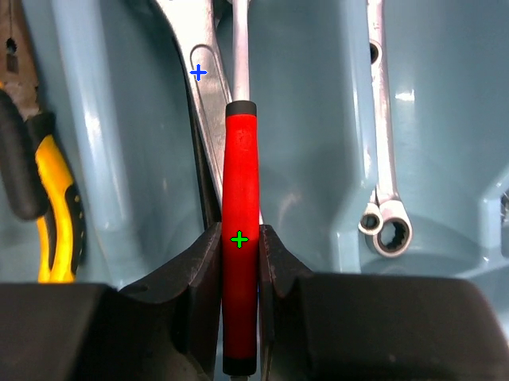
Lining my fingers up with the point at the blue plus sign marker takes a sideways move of 2.3 cm to the left.
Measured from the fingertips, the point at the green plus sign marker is 2.4 cm away.
